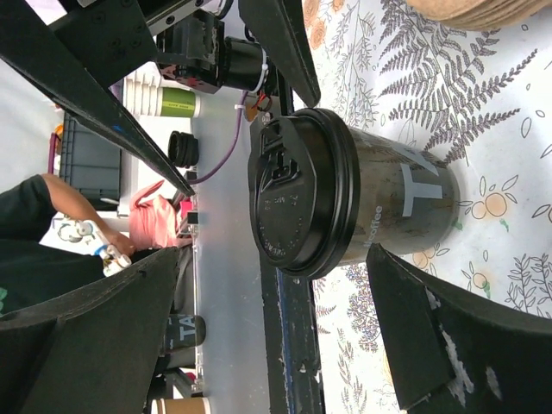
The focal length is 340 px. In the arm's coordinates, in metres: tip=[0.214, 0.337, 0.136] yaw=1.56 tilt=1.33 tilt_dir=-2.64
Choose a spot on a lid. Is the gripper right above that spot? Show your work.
Lid: at (304, 161)
Spot straight below the gripper: (308, 254)
Gap right in the picture ≈ 0.010 m
Gap up in the picture ≈ 0.041 m
Picture right, in the arm's axes = (cos(yaw), sin(yaw)) = (cos(1.56), sin(1.56)) = (0.011, 1.000)
Picture up, in the arm's axes = (-sin(yaw), cos(yaw)) = (-1.000, 0.011)
Move = gap right × picture right + gap up × picture up = 0.010 × (0.011, 1.000) + 0.041 × (-1.000, 0.011) = (-0.041, 0.010) m
New position = tip + move = (0.214, 0.337) + (-0.041, 0.010) = (0.173, 0.347) m
Length of the move = √((-0.041)² + 0.010²) = 0.042 m
Lined up (within 0.02 m)? 0.042 ≥ 0.02, so no
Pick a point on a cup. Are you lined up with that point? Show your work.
Cup: at (336, 189)
Spot straight below the gripper: (308, 254)
Gap right in the picture ≈ 0.019 m
Gap up in the picture ≈ 0.027 m
Picture right, in the arm's axes = (cos(yaw), sin(yaw)) = (cos(1.56), sin(1.56)) = (0.011, 1.000)
Picture up, in the arm's axes = (-sin(yaw), cos(yaw)) = (-1.000, 0.011)
Move = gap right × picture right + gap up × picture up = 0.019 × (0.011, 1.000) + 0.027 × (-1.000, 0.011) = (-0.027, 0.019) m
New position = tip + move = (0.214, 0.337) + (-0.027, 0.019) = (0.187, 0.356) m
Length of the move = √((-0.027)² + 0.019²) = 0.033 m
Lined up (within 0.02 m)? 0.033 ≥ 0.02, so no
